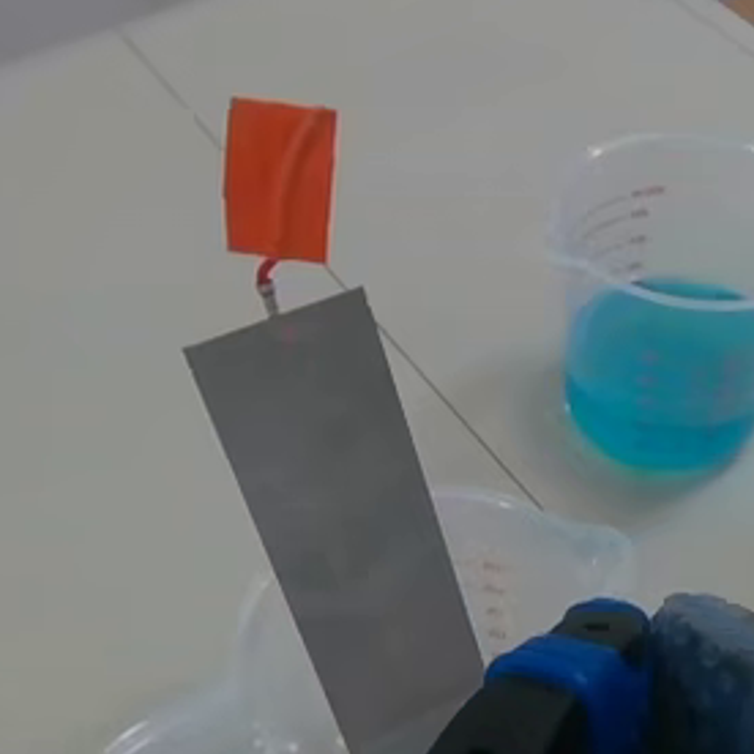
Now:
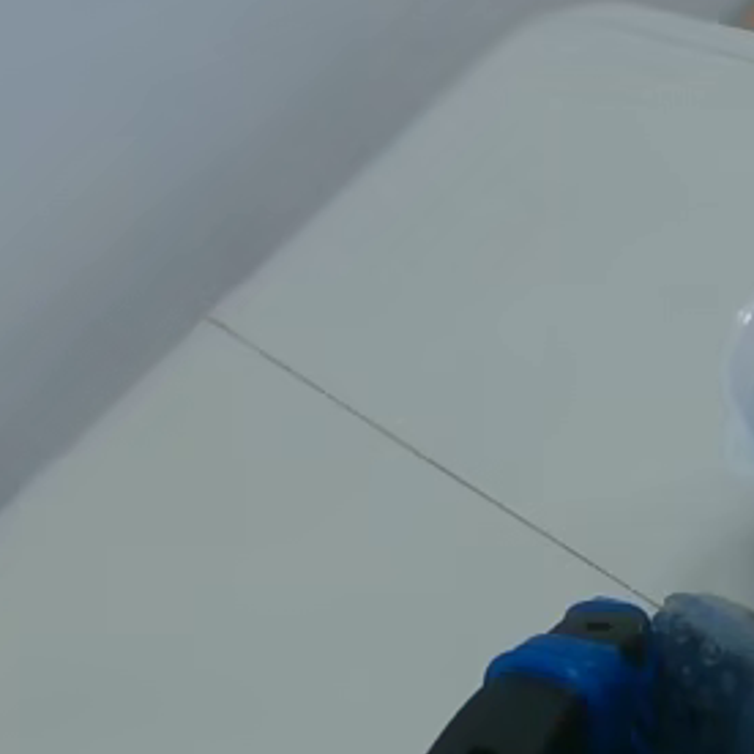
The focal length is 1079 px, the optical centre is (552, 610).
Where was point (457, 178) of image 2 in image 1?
[395, 2]
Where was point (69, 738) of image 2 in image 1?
out of view
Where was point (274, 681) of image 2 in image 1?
[71, 351]
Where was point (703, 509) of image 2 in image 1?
[508, 332]
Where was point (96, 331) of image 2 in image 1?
out of view
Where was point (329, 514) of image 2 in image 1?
[173, 233]
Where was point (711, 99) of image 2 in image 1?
[638, 24]
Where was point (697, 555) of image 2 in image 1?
[490, 366]
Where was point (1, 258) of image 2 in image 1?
out of view
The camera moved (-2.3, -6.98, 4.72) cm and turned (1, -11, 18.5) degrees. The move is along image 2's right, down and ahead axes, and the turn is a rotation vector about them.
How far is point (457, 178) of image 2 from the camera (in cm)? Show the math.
Match in image 1: (395, 2)
Lens distortion: too large to triangulate
Estimated depth ≈ 53.3 cm
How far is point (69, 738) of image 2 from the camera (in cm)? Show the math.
Match in image 1: out of view, so can't triangulate
Estimated depth ≈ 42.6 cm
